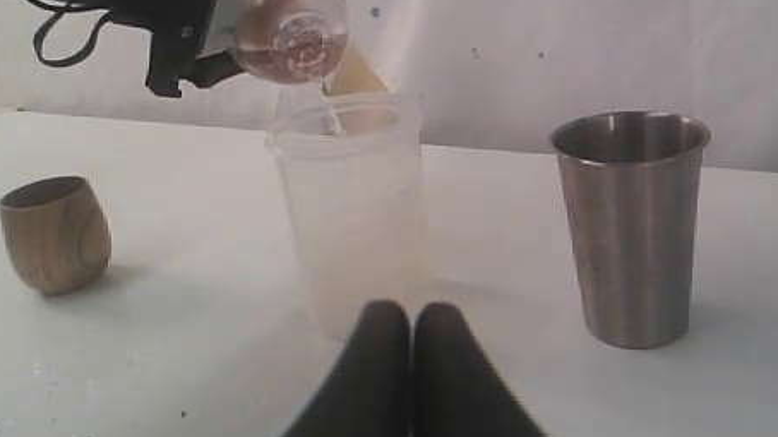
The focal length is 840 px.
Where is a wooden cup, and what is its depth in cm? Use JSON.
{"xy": [52, 216], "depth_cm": 65.8}
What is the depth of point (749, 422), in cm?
42.8
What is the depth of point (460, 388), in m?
0.09
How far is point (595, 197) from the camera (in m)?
0.47
